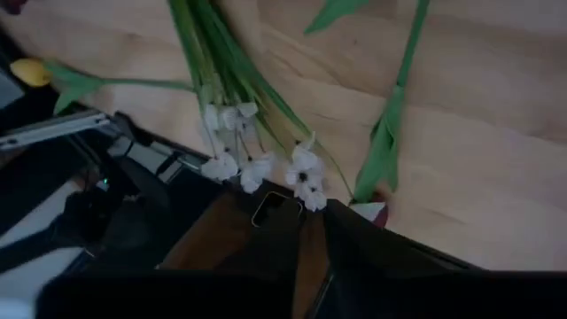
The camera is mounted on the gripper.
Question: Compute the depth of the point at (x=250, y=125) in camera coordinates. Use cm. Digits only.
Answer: 22

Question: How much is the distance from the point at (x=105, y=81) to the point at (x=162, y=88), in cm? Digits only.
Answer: 10

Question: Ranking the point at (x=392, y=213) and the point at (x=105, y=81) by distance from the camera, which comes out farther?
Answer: point at (x=105, y=81)

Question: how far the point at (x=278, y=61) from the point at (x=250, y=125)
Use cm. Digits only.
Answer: 5

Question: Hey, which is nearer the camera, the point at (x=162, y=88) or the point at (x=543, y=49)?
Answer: point at (x=543, y=49)

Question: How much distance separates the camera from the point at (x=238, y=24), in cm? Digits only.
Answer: 18

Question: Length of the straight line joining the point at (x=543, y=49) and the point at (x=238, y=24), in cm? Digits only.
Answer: 16

